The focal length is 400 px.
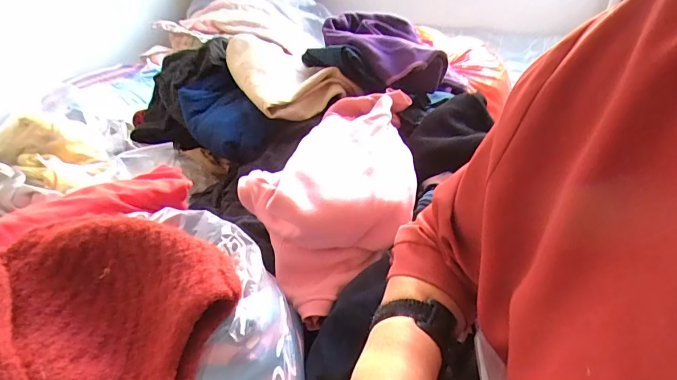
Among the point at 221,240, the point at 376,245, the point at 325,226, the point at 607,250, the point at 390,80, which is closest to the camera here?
the point at 607,250

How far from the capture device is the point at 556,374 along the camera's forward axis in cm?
22.6

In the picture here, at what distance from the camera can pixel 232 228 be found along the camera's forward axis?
0.456 metres

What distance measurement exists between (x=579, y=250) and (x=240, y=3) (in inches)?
38.02

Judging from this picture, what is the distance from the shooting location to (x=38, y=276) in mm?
369

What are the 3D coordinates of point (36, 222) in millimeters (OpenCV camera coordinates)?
(-350, 38, 459)

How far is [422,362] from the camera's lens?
0.285 meters

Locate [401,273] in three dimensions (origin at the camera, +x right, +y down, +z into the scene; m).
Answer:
(0.058, 0.077, 0.365)

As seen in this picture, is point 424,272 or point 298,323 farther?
point 298,323

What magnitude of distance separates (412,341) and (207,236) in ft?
0.854

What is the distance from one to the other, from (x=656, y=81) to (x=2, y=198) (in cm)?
72.4

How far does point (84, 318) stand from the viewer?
362 mm

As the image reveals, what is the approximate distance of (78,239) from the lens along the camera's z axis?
0.381 m

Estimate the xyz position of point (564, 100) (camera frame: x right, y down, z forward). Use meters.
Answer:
(0.130, -0.051, 0.229)

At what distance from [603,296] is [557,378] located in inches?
2.16

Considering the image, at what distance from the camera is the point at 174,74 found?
800 mm

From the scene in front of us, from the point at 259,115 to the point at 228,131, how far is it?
0.063 m

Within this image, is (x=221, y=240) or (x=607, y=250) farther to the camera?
(x=221, y=240)

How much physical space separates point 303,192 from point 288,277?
13.6cm

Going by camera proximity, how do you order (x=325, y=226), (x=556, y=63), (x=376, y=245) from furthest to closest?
1. (x=376, y=245)
2. (x=325, y=226)
3. (x=556, y=63)

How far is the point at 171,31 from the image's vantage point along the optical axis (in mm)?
1049

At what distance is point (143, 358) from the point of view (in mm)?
343

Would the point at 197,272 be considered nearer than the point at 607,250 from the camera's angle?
No
